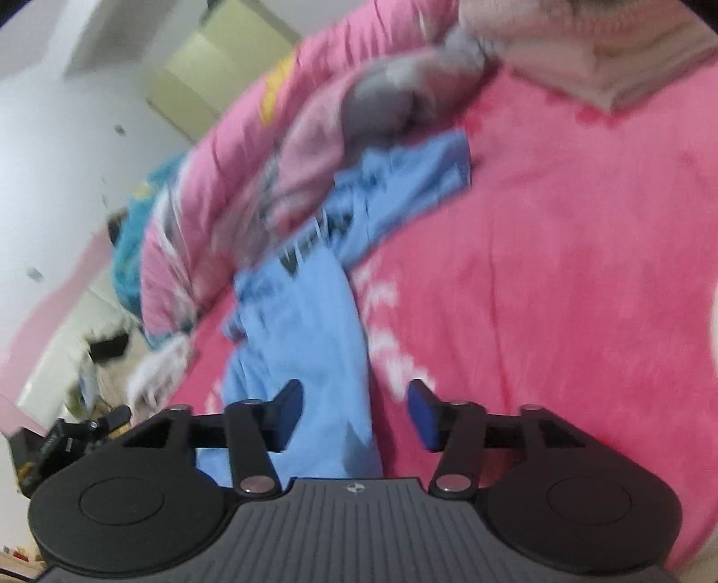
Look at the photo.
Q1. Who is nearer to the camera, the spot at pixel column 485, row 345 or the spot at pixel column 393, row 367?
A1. The spot at pixel column 485, row 345.

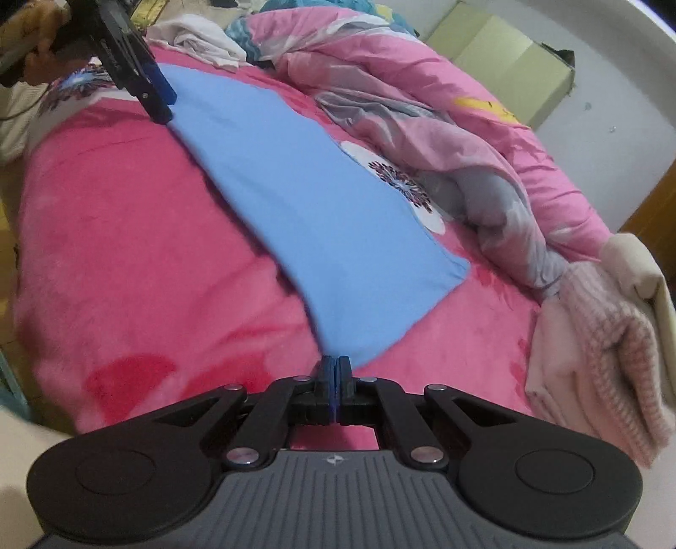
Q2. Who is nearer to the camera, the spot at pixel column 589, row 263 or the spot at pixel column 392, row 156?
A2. The spot at pixel column 589, row 263.

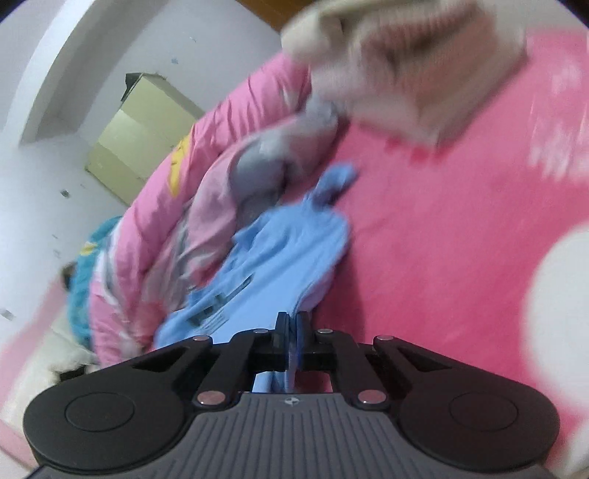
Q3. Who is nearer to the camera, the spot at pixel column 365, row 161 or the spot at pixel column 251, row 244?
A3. The spot at pixel column 365, row 161.

